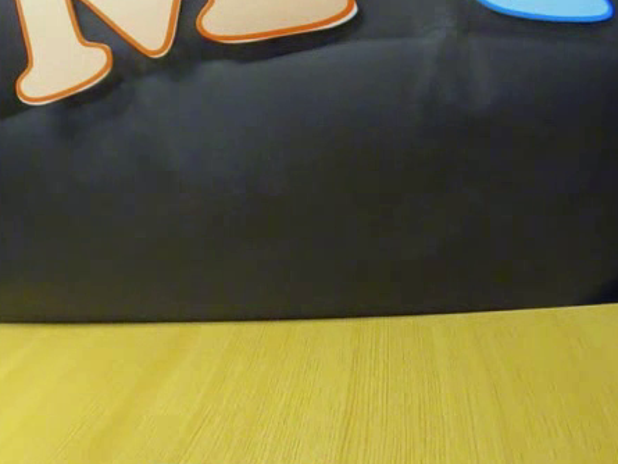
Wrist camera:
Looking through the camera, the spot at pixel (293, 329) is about 18.6 in away.
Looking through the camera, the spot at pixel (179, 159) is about 17.6 in away.
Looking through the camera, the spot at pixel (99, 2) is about 15.2 in away.
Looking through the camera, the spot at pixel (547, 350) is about 15.1 in away.
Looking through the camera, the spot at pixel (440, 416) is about 12.5 in away.
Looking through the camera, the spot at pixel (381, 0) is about 15.6 in away.
